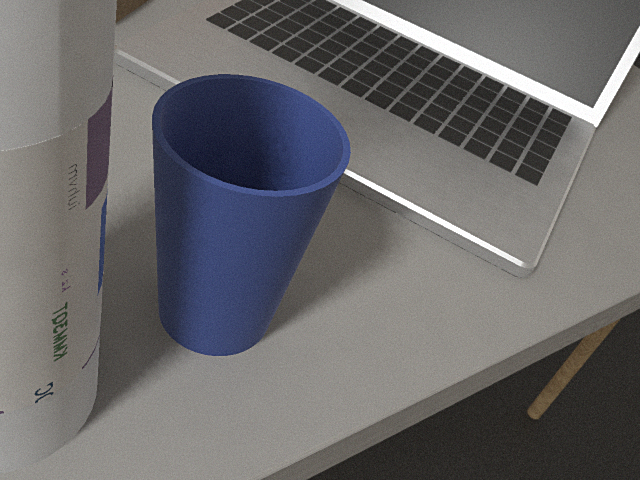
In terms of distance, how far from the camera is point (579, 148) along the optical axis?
20.31 inches

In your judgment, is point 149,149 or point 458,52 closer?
point 149,149

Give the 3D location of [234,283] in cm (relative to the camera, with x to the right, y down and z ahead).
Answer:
(-3.4, 1.7, 28.2)

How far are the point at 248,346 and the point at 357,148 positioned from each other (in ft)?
0.558

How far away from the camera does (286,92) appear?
29.7 centimetres

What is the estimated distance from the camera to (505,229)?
0.425 meters

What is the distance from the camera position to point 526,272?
40.9 cm

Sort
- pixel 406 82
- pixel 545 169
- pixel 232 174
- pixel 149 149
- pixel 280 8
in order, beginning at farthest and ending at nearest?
pixel 280 8 > pixel 406 82 > pixel 545 169 > pixel 149 149 > pixel 232 174

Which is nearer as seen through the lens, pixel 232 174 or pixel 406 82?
pixel 232 174

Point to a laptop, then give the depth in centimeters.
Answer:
(428, 97), 51.4 centimeters

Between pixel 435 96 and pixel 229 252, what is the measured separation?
0.299 m

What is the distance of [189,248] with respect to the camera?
0.273 m

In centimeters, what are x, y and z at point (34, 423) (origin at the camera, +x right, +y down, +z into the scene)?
(-10.1, 6.5, 25.1)

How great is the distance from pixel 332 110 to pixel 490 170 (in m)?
0.111

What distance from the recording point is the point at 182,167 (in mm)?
245

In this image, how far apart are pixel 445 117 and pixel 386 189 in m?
0.105

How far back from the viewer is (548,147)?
1.654 feet

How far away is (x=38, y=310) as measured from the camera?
0.212 m
